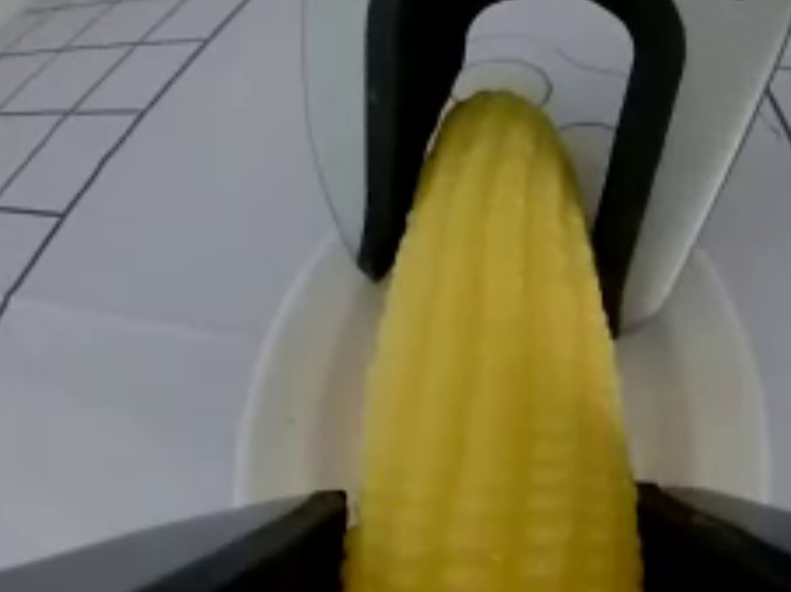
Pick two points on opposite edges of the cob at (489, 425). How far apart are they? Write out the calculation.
Actual size ≈ 4.6 cm
Opposite edges: (365, 425), (624, 425)
Size in the image = 624 - 365 = 259 px
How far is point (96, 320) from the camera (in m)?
0.15
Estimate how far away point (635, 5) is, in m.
0.10
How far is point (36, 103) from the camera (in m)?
0.24
